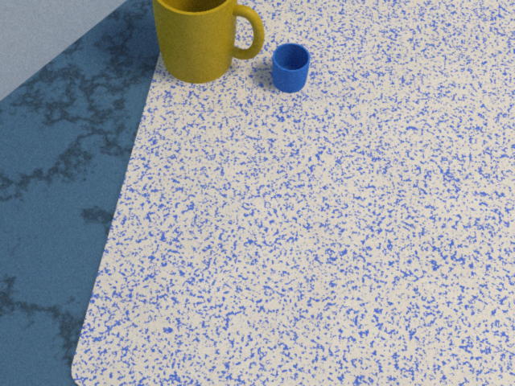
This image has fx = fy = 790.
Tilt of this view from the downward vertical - 31 deg
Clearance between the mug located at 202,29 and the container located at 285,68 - 0.01 meters
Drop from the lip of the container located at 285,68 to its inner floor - 0.03 meters
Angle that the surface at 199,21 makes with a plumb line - 0 deg
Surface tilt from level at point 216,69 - 85 deg
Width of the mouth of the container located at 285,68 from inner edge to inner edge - 0.03 meters
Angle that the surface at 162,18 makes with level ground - 89 deg
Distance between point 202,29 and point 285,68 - 0.11 meters
